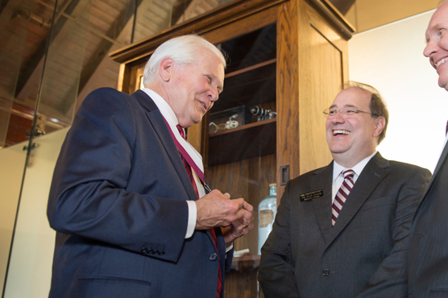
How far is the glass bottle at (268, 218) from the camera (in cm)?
221.9
